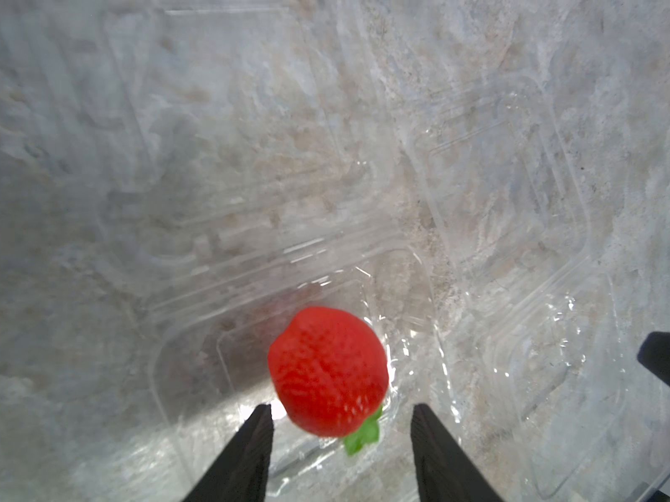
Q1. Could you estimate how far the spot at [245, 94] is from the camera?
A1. ~11.0 cm

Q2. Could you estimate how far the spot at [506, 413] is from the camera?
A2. ~17.8 cm

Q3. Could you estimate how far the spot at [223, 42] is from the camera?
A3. ~10.7 cm

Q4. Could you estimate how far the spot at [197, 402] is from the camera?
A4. ~11.0 cm

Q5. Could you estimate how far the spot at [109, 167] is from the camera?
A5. ~9.7 cm

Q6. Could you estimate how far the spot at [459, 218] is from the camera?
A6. ~15.3 cm

